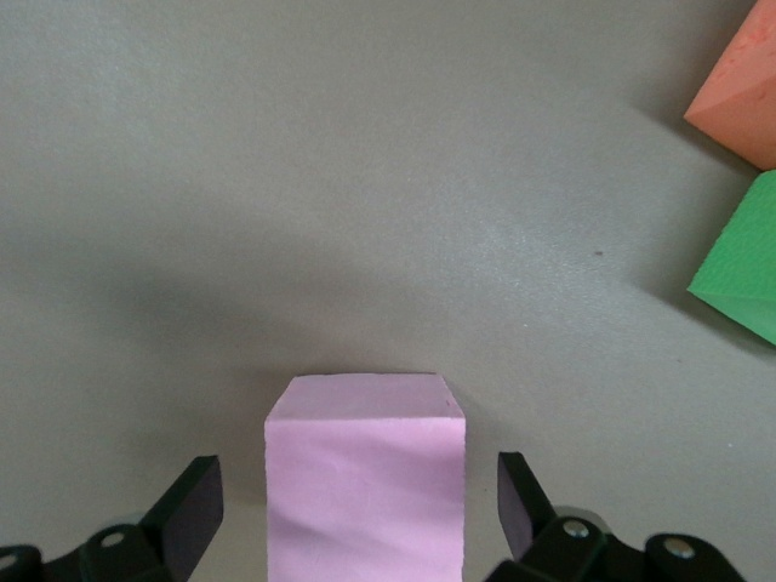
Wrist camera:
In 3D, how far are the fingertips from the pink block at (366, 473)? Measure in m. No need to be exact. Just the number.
0.02
